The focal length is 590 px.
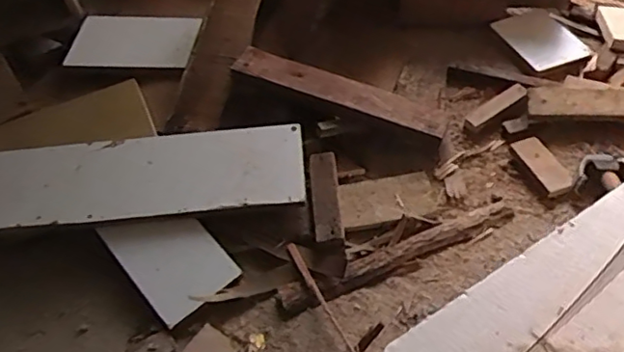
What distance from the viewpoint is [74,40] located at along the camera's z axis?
964mm

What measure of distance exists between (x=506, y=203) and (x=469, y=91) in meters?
0.21

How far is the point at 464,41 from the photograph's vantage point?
3.073 feet

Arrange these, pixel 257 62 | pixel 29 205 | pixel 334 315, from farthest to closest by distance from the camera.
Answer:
1. pixel 257 62
2. pixel 29 205
3. pixel 334 315

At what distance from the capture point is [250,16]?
0.91 metres

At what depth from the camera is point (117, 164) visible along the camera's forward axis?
0.78 meters

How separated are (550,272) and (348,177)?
41.5 cm

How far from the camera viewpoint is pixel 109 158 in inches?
31.01

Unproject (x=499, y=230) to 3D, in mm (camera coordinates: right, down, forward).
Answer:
(232, 68, 723)

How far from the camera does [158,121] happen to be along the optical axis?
874 mm

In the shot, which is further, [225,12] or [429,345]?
[225,12]

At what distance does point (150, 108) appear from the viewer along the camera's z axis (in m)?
0.89

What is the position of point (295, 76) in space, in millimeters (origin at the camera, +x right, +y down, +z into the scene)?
(-23, -141, 839)

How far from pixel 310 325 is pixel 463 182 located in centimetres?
28.0

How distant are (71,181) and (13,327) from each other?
184mm

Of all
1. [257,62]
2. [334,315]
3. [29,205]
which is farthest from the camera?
[257,62]

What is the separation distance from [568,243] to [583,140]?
0.43 meters

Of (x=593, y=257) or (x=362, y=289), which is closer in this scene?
(x=593, y=257)

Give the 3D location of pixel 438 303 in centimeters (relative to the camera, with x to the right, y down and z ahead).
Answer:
(14.6, 14.7, 67.6)

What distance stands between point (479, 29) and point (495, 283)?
0.64 m

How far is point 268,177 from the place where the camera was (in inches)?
29.92

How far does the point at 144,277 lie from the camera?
70.5 centimetres

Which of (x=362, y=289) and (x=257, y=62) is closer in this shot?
(x=362, y=289)
